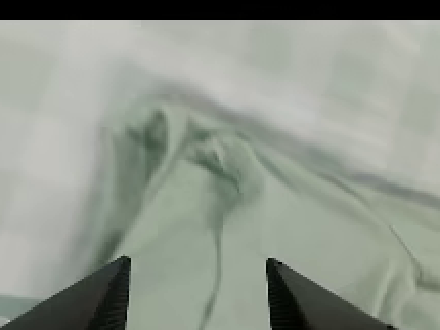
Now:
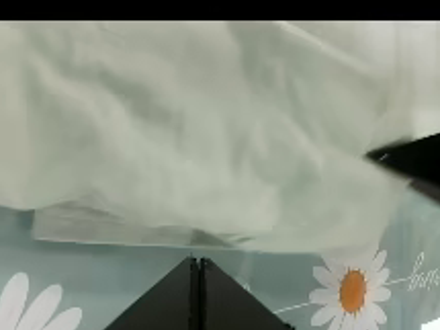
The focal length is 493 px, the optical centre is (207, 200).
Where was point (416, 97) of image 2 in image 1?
out of view
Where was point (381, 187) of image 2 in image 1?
out of view
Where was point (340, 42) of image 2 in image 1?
out of view
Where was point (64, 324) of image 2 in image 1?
out of view
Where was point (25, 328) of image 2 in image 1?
out of view
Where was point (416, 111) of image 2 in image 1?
out of view
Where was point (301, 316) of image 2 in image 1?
out of view
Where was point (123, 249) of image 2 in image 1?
out of view
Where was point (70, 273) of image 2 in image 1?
out of view
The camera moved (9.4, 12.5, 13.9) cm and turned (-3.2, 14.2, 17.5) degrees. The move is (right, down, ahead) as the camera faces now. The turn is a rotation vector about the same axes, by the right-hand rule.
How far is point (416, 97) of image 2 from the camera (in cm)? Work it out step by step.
Match in image 1: out of view, so can't triangulate
Estimated depth ≈ 50.9 cm
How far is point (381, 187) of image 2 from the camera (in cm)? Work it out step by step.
Match in image 1: out of view, so can't triangulate
Estimated depth ≈ 47.0 cm
